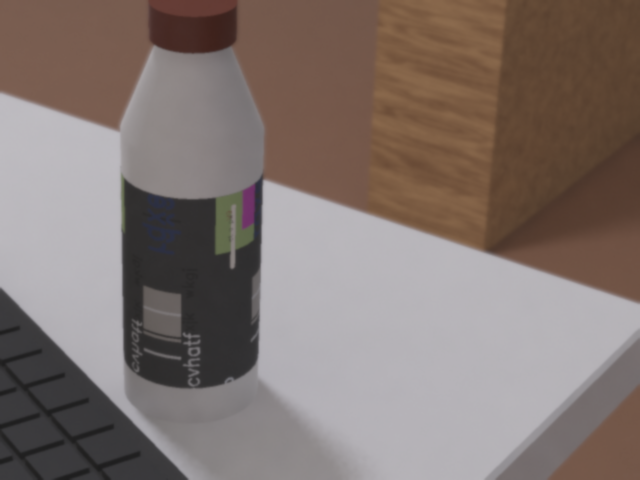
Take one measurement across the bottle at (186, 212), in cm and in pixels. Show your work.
True span ≈ 4.9 cm
Edge pixels: (121, 212), (262, 212)
Apparent span = 262 - 121 = 141 px
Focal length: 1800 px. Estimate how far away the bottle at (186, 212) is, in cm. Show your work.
Depth = focal length * true span / apparent span = 1800 * 4.9 / 141 = 62.6 cm
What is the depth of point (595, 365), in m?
0.699
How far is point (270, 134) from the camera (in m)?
2.579
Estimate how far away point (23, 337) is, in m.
0.669
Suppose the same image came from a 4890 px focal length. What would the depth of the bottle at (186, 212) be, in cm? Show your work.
Depth = focal length * true span / apparent span = 4890 * 4.9 / 141 = 169.9 cm
